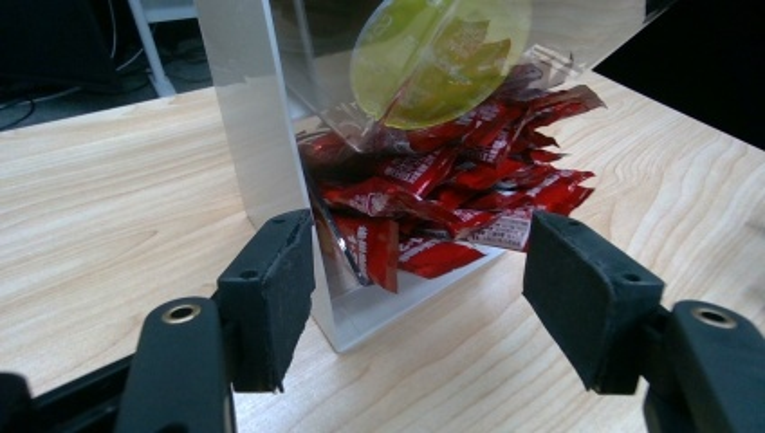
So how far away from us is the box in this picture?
0.129 m

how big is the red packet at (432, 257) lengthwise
0.030 m

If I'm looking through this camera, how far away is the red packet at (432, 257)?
0.145 m

